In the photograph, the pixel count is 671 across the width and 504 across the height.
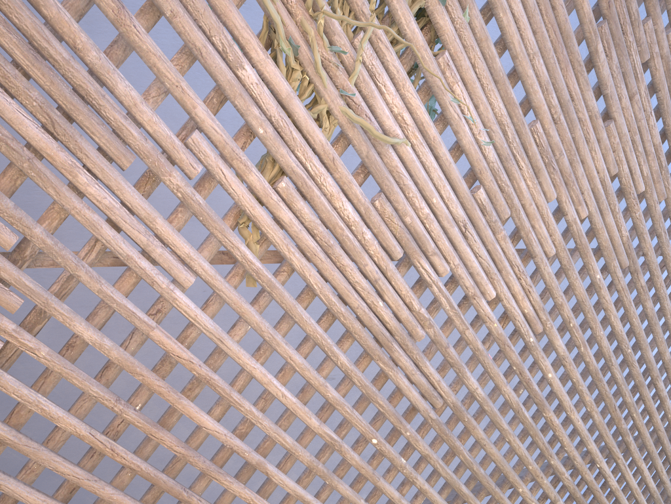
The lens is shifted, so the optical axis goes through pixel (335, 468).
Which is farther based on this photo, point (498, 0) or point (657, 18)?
point (657, 18)

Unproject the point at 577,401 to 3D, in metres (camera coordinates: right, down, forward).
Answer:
(0.89, -0.25, 1.97)

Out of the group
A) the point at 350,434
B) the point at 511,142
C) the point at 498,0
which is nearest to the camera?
the point at 498,0

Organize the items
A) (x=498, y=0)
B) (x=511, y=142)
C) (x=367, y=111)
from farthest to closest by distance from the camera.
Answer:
(x=511, y=142) > (x=498, y=0) > (x=367, y=111)

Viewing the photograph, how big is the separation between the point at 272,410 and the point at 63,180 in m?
1.30

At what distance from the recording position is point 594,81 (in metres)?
2.93

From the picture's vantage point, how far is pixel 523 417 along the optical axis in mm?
1721

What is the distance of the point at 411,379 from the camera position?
1.44 meters

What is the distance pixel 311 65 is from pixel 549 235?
2.72ft

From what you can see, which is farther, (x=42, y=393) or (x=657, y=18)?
(x=657, y=18)

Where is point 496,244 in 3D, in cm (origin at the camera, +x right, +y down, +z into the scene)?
(42, -59, 142)

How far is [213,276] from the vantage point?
1067 mm

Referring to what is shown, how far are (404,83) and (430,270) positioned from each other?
39cm

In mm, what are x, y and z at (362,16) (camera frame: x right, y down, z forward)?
(54, -889, 1062)

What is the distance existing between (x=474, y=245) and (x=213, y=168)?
0.70m

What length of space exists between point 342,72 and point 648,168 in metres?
1.11

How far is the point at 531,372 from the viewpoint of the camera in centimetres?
176

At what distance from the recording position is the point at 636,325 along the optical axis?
188 centimetres

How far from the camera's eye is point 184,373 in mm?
2536

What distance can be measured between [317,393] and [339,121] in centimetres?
179

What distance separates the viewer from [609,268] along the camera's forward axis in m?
1.73

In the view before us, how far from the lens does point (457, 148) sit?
134 centimetres

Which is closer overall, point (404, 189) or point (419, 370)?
point (404, 189)
